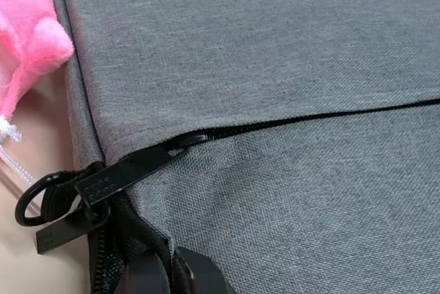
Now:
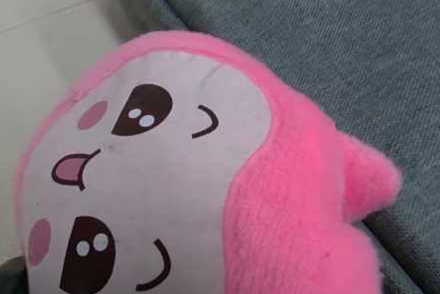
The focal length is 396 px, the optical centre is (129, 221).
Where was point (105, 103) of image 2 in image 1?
out of view
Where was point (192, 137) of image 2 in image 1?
out of view
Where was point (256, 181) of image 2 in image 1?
out of view
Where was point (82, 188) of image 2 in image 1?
out of view
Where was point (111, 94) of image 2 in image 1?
out of view
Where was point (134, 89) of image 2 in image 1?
out of view
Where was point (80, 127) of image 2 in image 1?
out of view
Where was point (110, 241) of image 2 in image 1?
out of view
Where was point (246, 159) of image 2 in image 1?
out of view
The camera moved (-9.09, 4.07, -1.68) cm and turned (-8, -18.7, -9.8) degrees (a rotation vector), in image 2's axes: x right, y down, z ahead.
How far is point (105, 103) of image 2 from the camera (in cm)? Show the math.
Match in image 1: out of view, so can't triangulate
Depth by eye ≈ 9.1 cm
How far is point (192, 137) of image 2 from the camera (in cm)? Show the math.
Match in image 1: out of view, so can't triangulate
Depth by eye ≈ 7.4 cm
